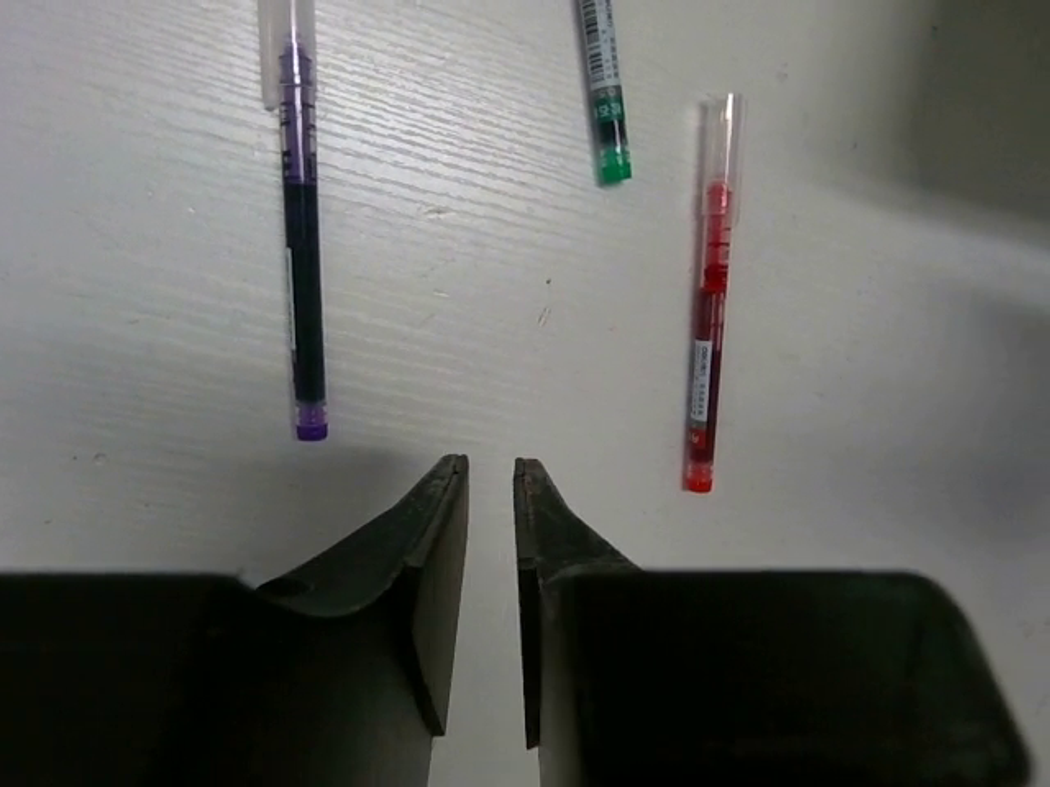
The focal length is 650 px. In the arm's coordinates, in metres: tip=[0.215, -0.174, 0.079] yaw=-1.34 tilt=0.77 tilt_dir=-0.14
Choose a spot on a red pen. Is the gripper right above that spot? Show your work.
Red pen: at (707, 312)
Going straight down, the gripper lands at: (428, 415)
Gap right in the picture ~ 0.099 m
Gap up in the picture ~ 0.033 m
Picture right, in the arm's axes = (cos(yaw), sin(yaw)) = (cos(-1.34), sin(-1.34)) = (0.229, -0.973)
Picture up, in the arm's axes = (-sin(yaw), cos(yaw)) = (0.973, 0.229)
Move = gap right * picture right + gap up * picture up = 0.099 * (0.229, -0.973) + 0.033 * (0.973, 0.229) = (0.055, -0.089) m
Goal = tip + move = (0.215, -0.174) + (0.055, -0.089) = (0.270, -0.263) m
Length of the move = sqrt(0.055**2 + (-0.089)**2) = 0.105 m
Lined up (within 0.02 m)? 0.105 >= 0.02, so no
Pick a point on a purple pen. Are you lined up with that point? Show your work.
Purple pen: at (299, 248)
Going straight down, the gripper lands at: (428, 415)
Gap right in the picture ~ -0.039 m
Gap up in the picture ~ 0.053 m
Picture right, in the arm's axes = (cos(yaw), sin(yaw)) = (cos(-1.34), sin(-1.34)) = (0.229, -0.973)
Picture up, in the arm's axes = (-sin(yaw), cos(yaw)) = (0.973, 0.229)
Move = gap right * picture right + gap up * picture up = -0.039 * (0.229, -0.973) + 0.053 * (0.973, 0.229) = (0.043, 0.050) m
Goal = tip + move = (0.215, -0.174) + (0.043, 0.050) = (0.258, -0.124) m
Length of the move = sqrt(0.043**2 + 0.050**2) = 0.066 m
Lined up (within 0.02 m)? 0.066 >= 0.02, so no
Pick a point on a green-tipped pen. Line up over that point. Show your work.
Green-tipped pen: at (602, 92)
Going straight down, the gripper lands at: (428, 415)
Gap right in the picture ~ 0.055 m
Gap up in the picture ~ 0.102 m
Picture right, in the arm's axes = (cos(yaw), sin(yaw)) = (cos(-1.34), sin(-1.34)) = (0.229, -0.973)
Picture up, in the arm's axes = (-sin(yaw), cos(yaw)) = (0.973, 0.229)
Move = gap right * picture right + gap up * picture up = 0.055 * (0.229, -0.973) + 0.102 * (0.973, 0.229) = (0.112, -0.030) m
Goal = tip + move = (0.215, -0.174) + (0.112, -0.030) = (0.327, -0.204) m
Length of the move = sqrt(0.112**2 + (-0.030)**2) = 0.116 m
Lined up already (within 0.02 m)? 0.116 >= 0.02, so no
